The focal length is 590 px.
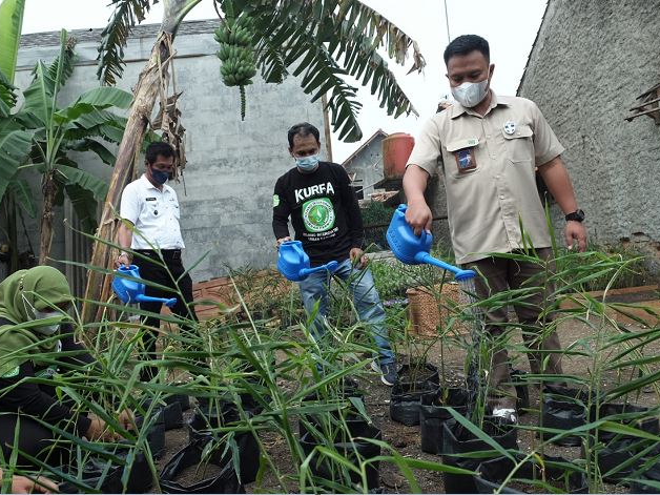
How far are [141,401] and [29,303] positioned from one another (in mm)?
791

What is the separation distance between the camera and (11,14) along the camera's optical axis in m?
6.99

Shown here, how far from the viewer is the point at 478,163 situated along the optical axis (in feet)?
9.05

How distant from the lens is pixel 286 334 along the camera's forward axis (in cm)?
198

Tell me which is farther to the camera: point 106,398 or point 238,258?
point 238,258

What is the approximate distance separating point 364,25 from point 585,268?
371cm

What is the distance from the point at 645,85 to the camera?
233 inches

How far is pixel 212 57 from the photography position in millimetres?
8999

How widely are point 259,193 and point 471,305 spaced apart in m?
7.62

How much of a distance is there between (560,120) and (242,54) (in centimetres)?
514

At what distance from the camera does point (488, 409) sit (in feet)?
6.87

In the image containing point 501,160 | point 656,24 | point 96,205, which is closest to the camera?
point 501,160

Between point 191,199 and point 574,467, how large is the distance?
8.40m

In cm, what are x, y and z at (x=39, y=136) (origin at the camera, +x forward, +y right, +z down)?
(780, -386, -148)

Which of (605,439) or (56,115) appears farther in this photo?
(56,115)

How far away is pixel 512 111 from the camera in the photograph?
2.77m

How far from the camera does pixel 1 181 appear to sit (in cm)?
595

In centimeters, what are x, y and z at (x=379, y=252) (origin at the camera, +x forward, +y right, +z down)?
(934, 78, 8)

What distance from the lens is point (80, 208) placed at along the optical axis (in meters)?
8.47

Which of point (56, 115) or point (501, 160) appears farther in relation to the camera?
point (56, 115)

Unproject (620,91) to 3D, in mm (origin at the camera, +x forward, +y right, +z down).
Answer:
(6435, 3125, -1674)

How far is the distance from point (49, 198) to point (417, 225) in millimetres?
5709

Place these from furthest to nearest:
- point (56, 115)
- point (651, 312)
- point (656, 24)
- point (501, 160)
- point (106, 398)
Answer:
point (56, 115) > point (656, 24) > point (501, 160) > point (106, 398) > point (651, 312)
